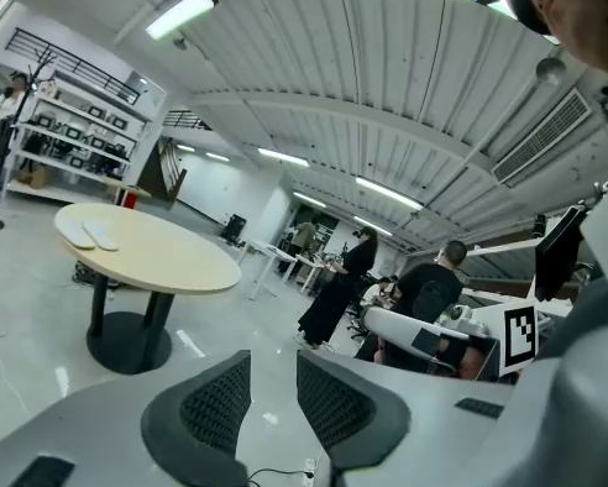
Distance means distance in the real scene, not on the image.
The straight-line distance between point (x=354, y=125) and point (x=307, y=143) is 1.41 m.
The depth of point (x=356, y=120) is 2.17 m.
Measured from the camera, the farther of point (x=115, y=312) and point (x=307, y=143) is point (x=307, y=143).
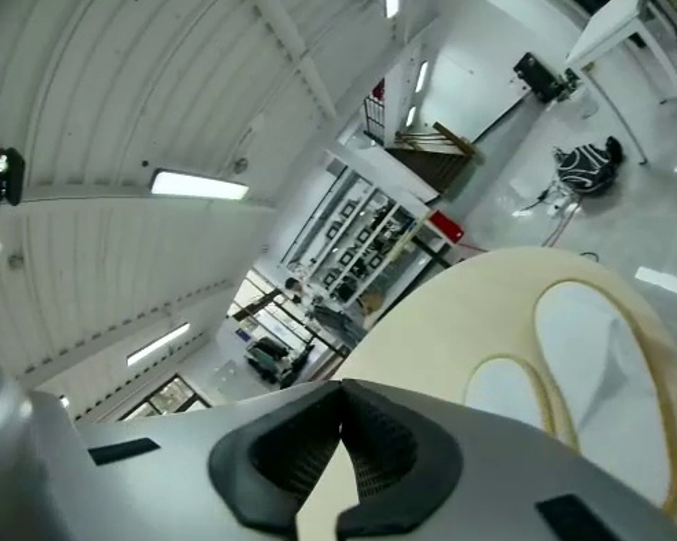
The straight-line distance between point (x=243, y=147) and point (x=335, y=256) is 2.10 m.
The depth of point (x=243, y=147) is 2.24 m.
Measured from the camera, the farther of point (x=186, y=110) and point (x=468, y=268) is point (x=186, y=110).
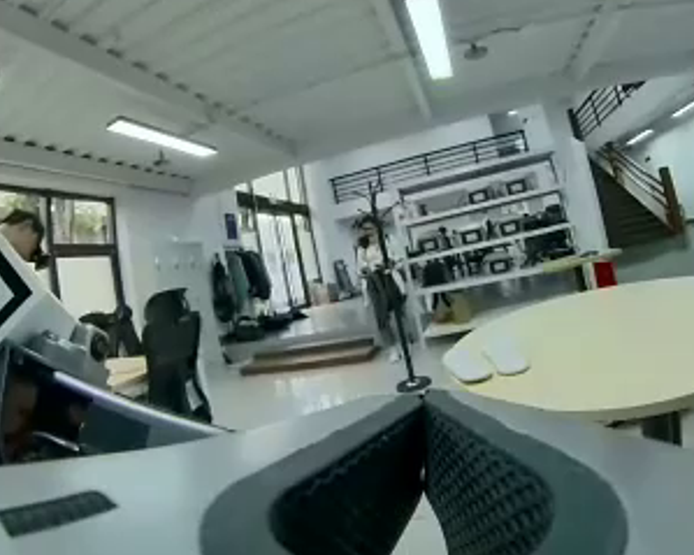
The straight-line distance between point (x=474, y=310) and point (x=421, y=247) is 1.05 m.
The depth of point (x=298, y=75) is 3.01 m.
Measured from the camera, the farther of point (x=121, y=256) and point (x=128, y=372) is point (x=121, y=256).
